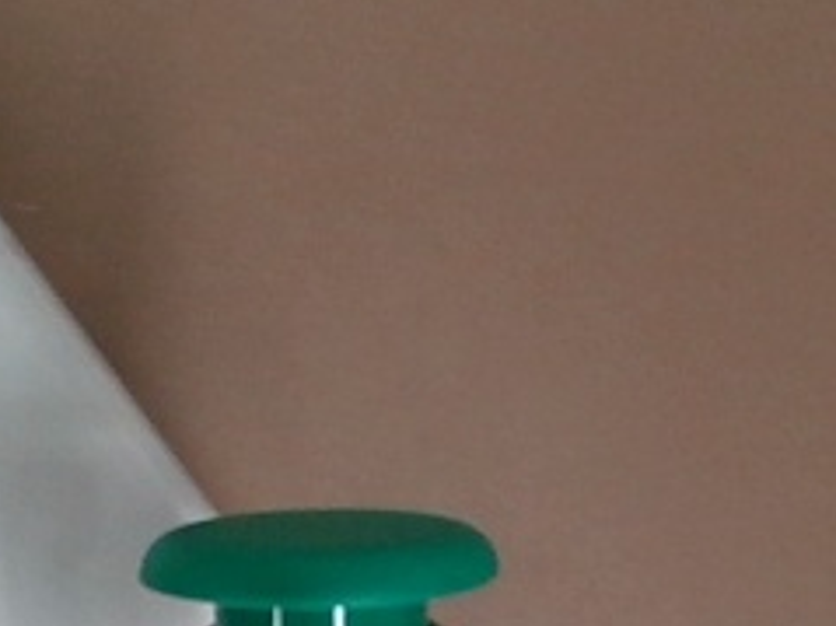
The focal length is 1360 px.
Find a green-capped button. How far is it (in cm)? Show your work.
Pixel: (302, 582)
Endpoints: (148, 587), (480, 587)
Span in pixels = 480 − 148 = 332 px
Actual span ≈ 3.5 cm
Depth = focal length × actual span ÷ span in pixels = 1360 × 3.5 ÷ 332 = 14.3 cm
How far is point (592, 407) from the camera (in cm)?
37.0
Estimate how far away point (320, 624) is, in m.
0.14
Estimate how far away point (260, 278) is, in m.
0.35
